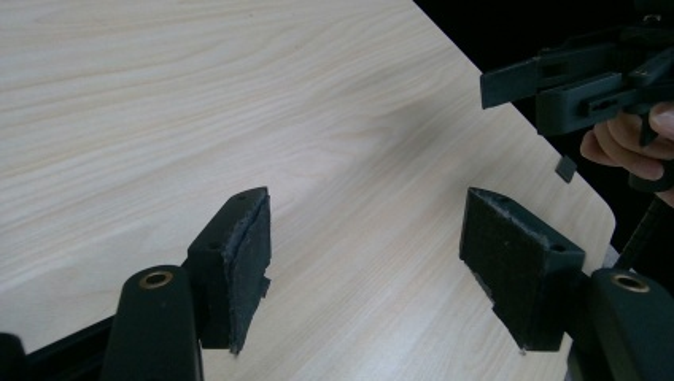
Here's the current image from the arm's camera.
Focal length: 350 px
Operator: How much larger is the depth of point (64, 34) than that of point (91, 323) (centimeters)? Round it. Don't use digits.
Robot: seven centimetres
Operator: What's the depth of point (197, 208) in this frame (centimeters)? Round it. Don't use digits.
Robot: twenty-one centimetres
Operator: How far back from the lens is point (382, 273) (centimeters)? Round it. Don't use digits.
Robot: twenty-four centimetres
